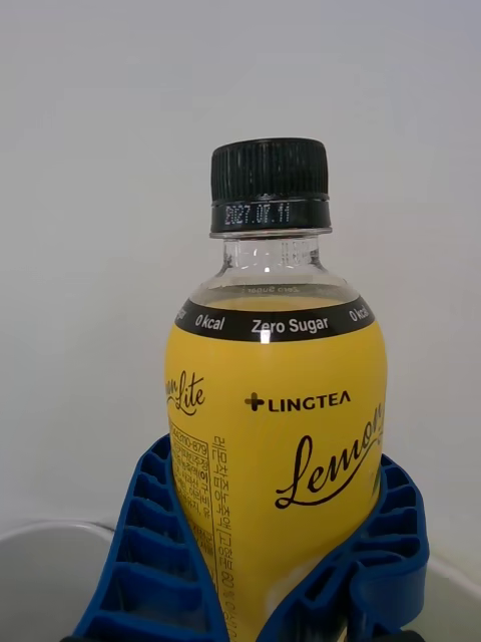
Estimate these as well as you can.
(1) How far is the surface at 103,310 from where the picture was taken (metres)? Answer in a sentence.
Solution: The estimated depth of the surface at 103,310 from the camera is 0.252 metres.
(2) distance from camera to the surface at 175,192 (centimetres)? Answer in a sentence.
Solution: From where the picture was taken, the surface at 175,192 is about 23.0 centimetres away.
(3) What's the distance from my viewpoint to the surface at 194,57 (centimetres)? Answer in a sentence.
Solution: Measured from the camera, the surface at 194,57 is 21.2 centimetres away.
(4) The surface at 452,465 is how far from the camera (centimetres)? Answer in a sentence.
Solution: The camera sees the surface at 452,465 at a depth of 24.0 centimetres.
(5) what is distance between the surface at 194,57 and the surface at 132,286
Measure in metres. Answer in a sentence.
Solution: In the real scene, the surface at 194,57 and the surface at 132,286 are separated by 0.133 metres, point to point.
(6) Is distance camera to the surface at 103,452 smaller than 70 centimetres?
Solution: Yes
